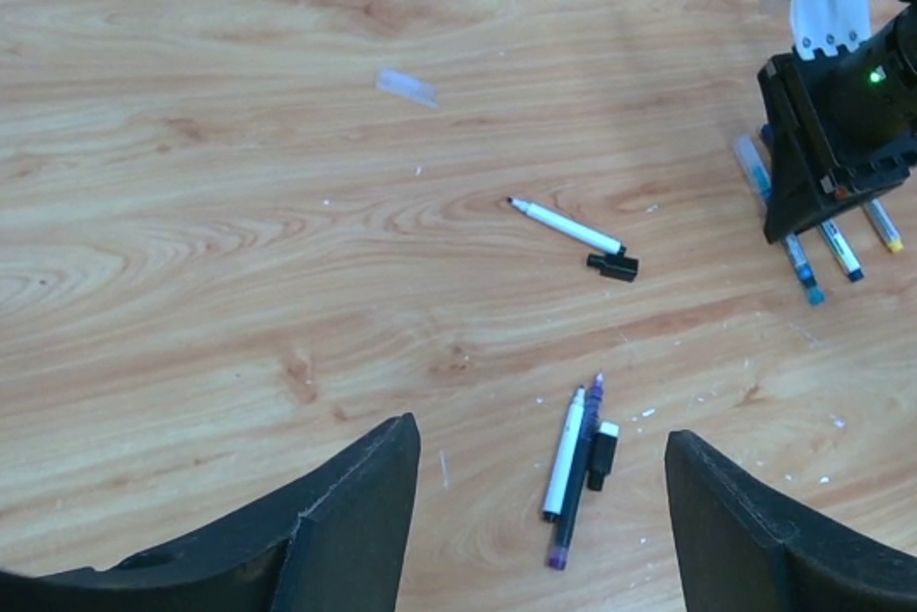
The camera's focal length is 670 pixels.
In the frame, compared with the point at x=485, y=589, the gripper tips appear higher.
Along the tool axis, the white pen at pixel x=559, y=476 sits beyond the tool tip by 112mm.
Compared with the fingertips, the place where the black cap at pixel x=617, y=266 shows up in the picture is higher.
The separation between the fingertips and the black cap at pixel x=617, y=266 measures 305mm.
